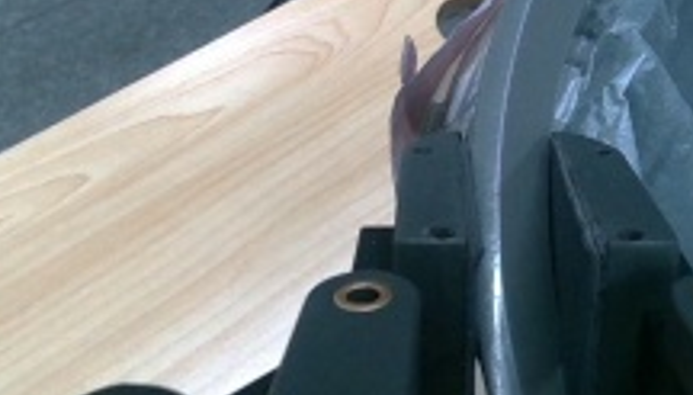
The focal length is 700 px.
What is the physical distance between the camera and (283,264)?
0.40 m

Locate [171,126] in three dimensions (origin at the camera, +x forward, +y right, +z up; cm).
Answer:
(44.0, -10.1, 4.2)

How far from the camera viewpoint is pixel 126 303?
0.39 metres

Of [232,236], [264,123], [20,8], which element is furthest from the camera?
[20,8]

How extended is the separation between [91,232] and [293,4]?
19.5 centimetres

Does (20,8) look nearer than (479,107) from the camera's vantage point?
No

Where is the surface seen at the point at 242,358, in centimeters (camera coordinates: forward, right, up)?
(37.3, -5.2, -8.3)

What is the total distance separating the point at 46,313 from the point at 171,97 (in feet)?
0.47

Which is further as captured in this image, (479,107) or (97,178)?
(97,178)

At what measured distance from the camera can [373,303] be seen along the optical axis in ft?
0.25

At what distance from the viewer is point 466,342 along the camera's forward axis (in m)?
0.08

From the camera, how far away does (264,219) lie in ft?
1.34

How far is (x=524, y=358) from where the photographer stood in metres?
0.09

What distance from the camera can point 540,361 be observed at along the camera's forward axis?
88 mm

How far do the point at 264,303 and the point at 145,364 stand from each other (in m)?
0.07

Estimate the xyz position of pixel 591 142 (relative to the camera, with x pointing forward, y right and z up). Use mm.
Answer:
(101, 37, 8)

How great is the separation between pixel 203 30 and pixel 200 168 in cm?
90.5

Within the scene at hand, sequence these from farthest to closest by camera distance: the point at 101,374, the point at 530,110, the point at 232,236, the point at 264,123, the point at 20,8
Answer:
the point at 20,8
the point at 264,123
the point at 232,236
the point at 101,374
the point at 530,110

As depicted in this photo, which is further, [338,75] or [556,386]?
[338,75]

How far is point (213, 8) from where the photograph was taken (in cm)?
130.0

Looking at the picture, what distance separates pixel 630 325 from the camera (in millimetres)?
78

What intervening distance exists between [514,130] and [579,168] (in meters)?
0.01

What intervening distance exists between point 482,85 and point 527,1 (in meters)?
0.02
